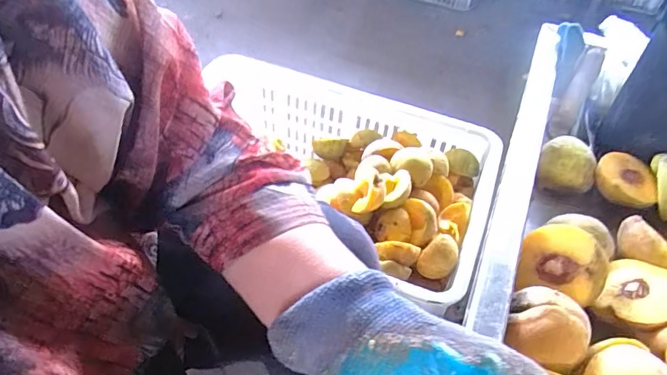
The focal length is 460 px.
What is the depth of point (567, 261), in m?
0.372
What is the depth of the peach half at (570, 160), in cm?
48.8
